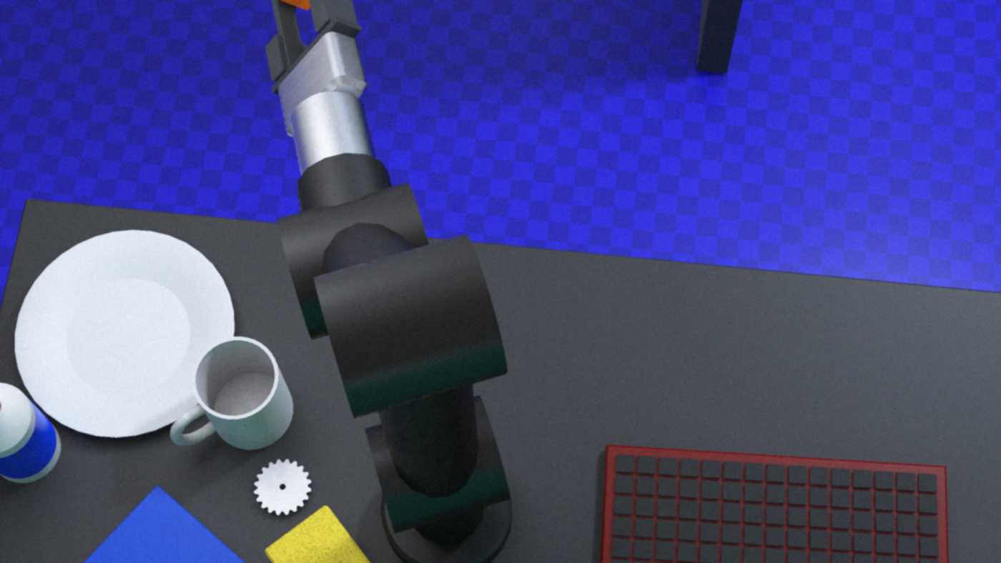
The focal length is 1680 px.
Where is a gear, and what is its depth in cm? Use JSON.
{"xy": [279, 479], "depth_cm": 149.8}
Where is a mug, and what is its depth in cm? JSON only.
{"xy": [237, 391], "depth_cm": 153.3}
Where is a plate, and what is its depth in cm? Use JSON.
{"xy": [121, 331], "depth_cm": 155.6}
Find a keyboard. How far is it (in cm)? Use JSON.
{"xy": [769, 509], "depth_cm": 147.0}
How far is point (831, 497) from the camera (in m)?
1.476
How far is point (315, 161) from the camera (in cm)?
118.7
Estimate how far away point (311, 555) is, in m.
1.439
